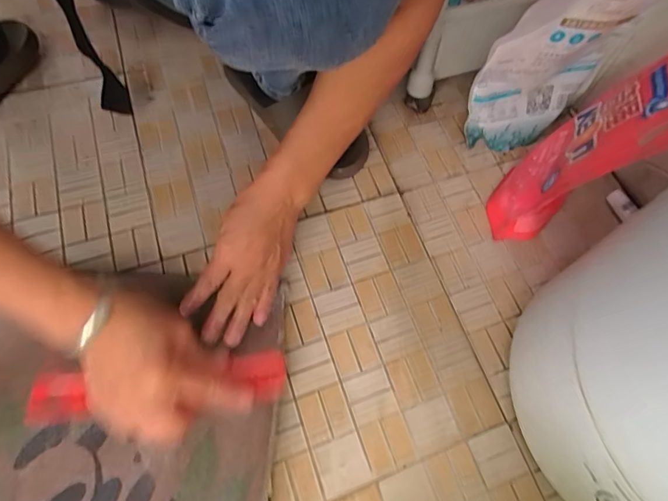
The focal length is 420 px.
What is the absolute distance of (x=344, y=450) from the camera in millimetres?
414

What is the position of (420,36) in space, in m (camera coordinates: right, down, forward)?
(0.074, -0.180, 0.348)

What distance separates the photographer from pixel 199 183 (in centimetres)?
52.6

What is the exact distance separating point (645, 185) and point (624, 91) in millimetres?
172

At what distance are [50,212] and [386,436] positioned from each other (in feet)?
1.464

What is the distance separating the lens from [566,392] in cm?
31.3

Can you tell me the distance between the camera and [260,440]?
40.5 cm

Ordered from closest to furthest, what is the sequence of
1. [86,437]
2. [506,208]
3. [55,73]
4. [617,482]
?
[617,482]
[86,437]
[506,208]
[55,73]

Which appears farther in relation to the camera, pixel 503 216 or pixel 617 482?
pixel 503 216

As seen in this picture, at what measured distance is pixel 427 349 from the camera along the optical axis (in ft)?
1.494

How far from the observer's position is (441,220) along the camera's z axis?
0.516 meters

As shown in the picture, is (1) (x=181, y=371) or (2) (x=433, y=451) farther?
(2) (x=433, y=451)

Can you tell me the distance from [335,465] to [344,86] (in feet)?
1.176

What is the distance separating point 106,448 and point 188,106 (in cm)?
40.6

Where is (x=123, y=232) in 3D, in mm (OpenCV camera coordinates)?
(-237, -21, 500)

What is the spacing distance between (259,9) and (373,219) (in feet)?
1.044

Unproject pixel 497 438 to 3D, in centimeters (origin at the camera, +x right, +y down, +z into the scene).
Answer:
(16.6, 19.0, 41.2)

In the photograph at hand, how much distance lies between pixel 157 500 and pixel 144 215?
0.978 ft

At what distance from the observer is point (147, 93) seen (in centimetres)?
56.9

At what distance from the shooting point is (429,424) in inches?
16.70

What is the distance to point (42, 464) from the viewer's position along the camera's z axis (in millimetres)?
397

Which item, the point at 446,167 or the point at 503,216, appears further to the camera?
the point at 446,167

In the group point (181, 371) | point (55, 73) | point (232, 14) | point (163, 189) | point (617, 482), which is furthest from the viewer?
point (55, 73)
